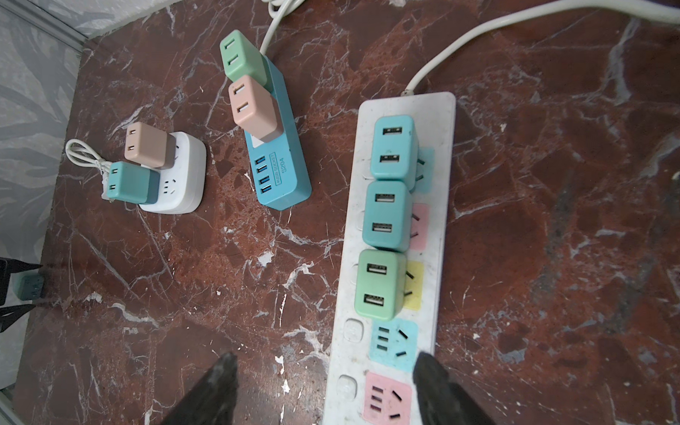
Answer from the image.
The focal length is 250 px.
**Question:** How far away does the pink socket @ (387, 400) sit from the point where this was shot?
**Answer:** 7.6 in.

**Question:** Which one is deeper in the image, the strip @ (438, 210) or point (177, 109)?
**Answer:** Point (177, 109).

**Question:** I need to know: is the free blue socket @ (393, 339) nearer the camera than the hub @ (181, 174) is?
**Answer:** Yep.

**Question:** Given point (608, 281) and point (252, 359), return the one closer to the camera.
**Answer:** Point (608, 281).

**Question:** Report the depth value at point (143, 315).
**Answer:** 13.4 in.

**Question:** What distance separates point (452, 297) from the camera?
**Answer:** 8.5 in.

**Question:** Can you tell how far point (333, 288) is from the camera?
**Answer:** 9.9 in.

